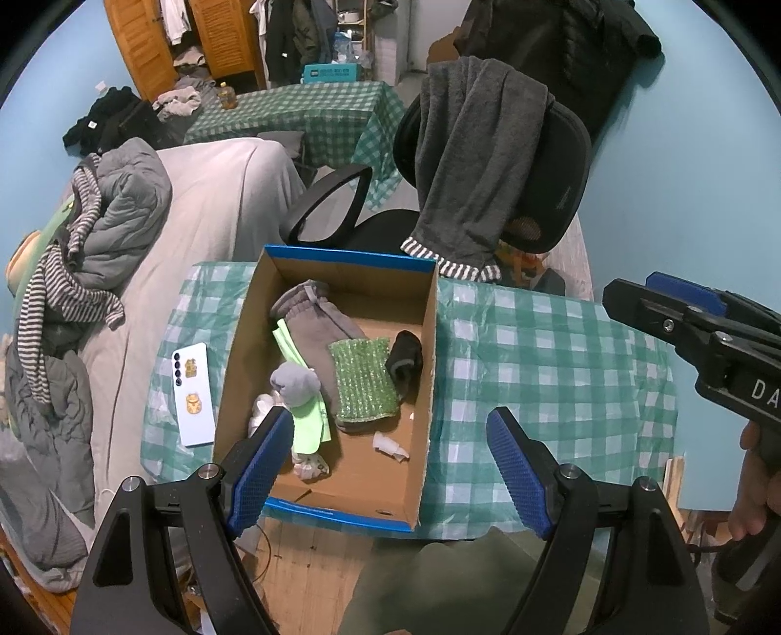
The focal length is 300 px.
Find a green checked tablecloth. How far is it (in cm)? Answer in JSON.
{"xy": [547, 362], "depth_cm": 42.5}
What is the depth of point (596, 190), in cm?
76.5
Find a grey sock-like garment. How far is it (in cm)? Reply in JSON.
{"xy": [318, 323], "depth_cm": 38.9}
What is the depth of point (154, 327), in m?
0.69
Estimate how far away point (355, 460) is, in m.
0.37
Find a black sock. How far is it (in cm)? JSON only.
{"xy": [405, 362], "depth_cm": 33.8}
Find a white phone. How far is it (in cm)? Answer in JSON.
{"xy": [194, 393], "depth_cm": 39.0}
